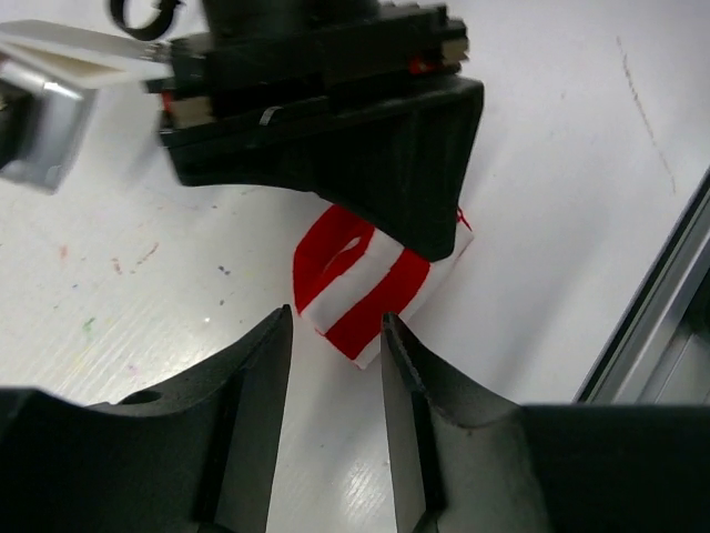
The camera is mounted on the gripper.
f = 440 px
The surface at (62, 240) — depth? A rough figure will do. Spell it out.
eight inches
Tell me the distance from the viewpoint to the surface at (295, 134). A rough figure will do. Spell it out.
five inches
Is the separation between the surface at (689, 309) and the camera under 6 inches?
no
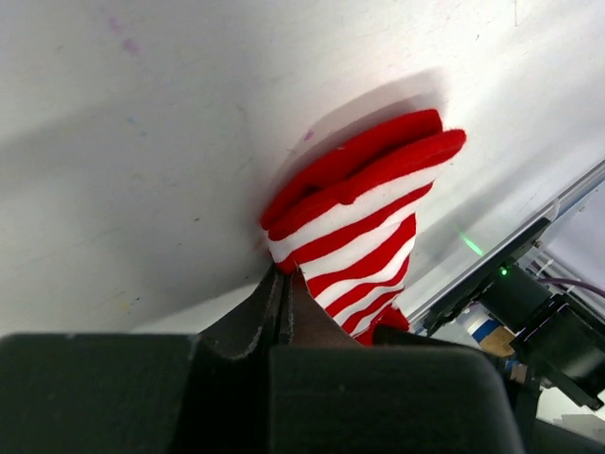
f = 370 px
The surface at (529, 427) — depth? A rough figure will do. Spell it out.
eight inches
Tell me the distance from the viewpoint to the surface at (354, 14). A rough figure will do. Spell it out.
three inches
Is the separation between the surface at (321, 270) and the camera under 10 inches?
yes
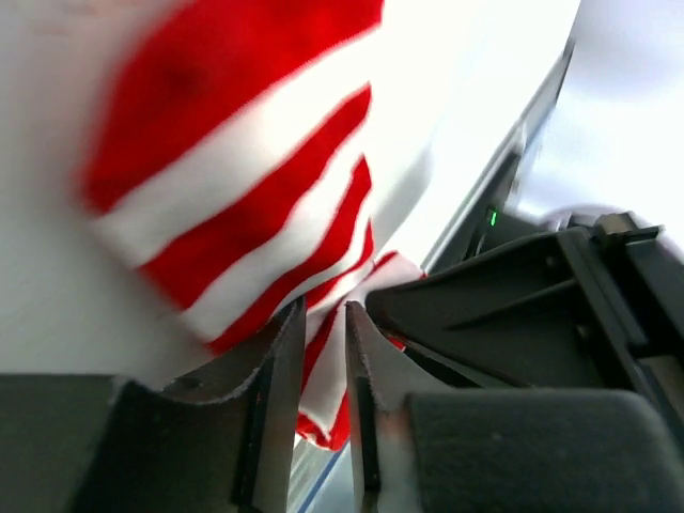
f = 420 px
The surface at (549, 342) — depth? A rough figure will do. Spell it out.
six inches
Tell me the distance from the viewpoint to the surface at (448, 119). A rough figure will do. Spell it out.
nine inches
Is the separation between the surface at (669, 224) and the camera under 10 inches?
no
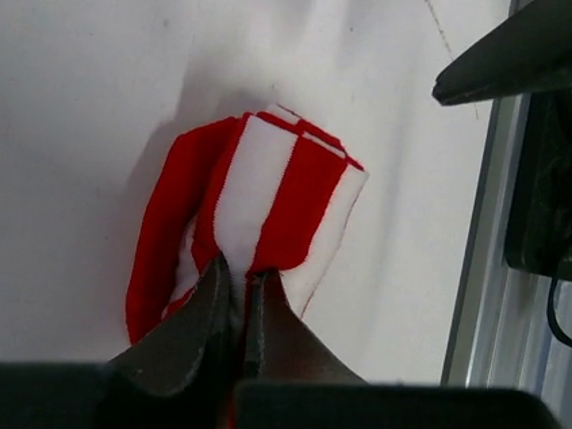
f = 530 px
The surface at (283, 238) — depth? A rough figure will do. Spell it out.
five inches
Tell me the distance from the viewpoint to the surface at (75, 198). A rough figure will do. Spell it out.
six inches
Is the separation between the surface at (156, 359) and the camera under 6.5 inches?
yes
